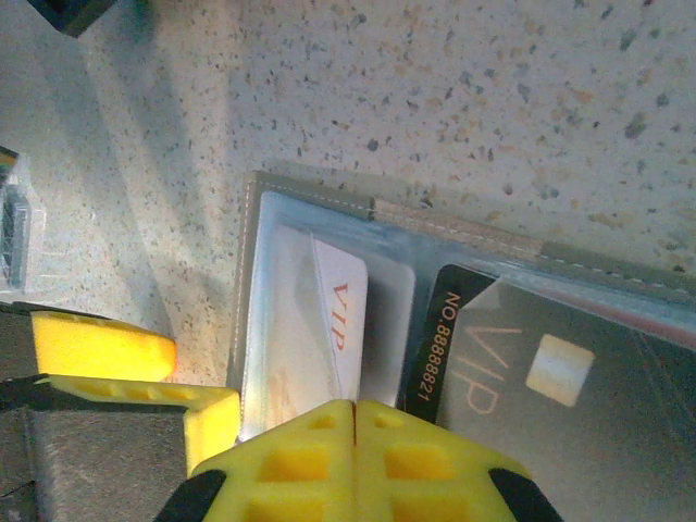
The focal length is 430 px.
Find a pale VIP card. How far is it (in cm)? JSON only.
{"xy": [342, 271], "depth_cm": 12.1}
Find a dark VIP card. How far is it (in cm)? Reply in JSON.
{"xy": [458, 285], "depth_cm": 9.8}
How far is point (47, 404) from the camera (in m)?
0.102
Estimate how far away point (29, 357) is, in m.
0.170
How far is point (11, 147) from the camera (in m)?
0.428
